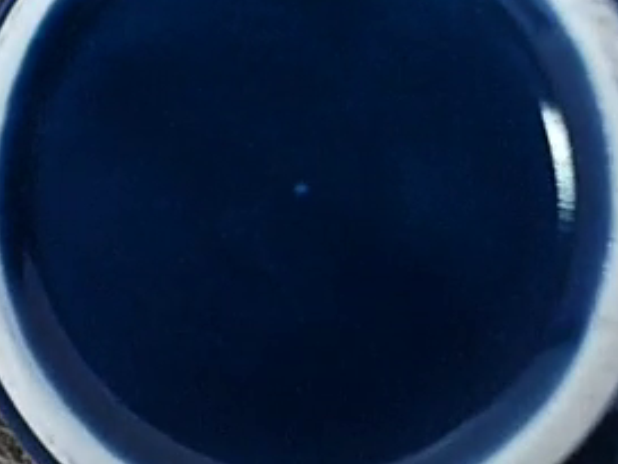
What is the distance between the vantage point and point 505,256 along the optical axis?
67 mm

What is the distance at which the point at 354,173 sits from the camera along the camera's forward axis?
2.83 inches

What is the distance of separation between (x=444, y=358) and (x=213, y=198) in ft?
0.089

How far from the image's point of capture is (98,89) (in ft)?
0.252

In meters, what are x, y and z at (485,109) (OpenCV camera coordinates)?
(0.016, -0.011, 0.067)

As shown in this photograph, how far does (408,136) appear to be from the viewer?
70 mm

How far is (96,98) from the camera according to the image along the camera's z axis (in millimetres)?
77

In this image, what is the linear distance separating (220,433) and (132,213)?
0.024 m

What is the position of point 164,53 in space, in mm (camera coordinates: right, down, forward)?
(-15, -18, 75)

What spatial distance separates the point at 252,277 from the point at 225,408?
1.3 cm

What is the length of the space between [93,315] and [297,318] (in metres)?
0.021

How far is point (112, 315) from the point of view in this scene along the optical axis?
78 millimetres

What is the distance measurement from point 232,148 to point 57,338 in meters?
0.027

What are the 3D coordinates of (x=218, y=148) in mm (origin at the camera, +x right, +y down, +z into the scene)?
(-9, -8, 76)

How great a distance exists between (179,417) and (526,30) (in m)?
0.050

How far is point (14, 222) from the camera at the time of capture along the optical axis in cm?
7.8

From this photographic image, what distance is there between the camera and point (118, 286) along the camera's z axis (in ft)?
0.256

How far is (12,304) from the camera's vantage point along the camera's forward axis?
7.7cm
